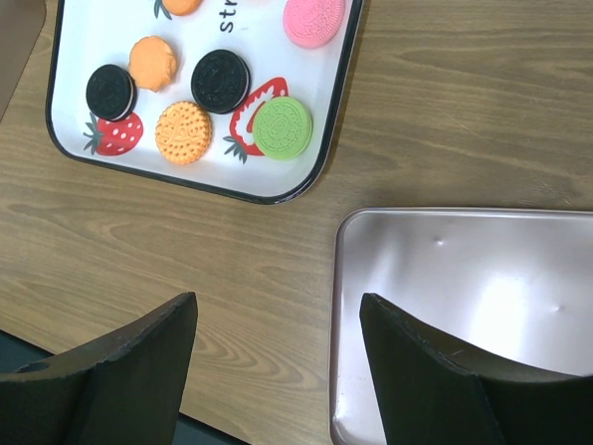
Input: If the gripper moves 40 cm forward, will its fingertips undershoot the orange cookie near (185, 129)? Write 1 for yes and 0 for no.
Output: 0
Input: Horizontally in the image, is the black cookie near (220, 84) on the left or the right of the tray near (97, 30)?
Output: Right
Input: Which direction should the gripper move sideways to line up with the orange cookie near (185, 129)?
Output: Left
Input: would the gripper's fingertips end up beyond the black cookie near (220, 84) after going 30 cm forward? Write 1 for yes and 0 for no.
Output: 1
